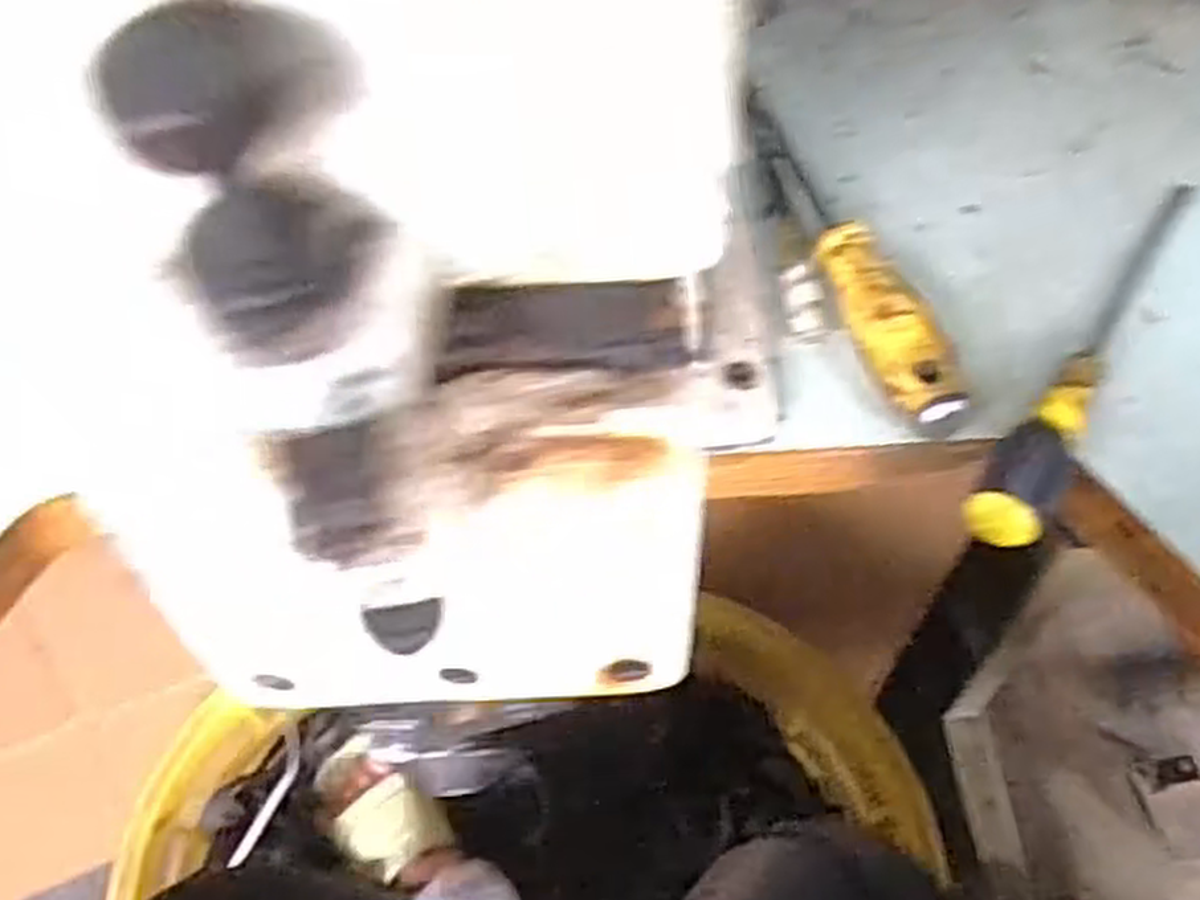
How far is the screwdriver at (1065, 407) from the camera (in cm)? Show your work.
Edges: (1183, 184), (993, 547)
Actual span parallel to the image plane: about 18.2 cm
Span in the image = sqrt((1183 - 993)^2 + (547 - 184)^2) = 410 px
Focal length: about 1050 px
Depth = focal length * actual span / span in the image = 1050 * 18.2 / 410 = 46.6 cm
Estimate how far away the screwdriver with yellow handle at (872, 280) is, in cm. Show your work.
Edges: (751, 100), (952, 427)
Actual span parallel to the image plane: about 18.3 cm
Span in the image = sqrt((952 - 751)^2 + (427 - 100)^2) = 384 px
Depth = focal length * actual span / span in the image = 1050 * 18.3 / 384 = 50.0 cm
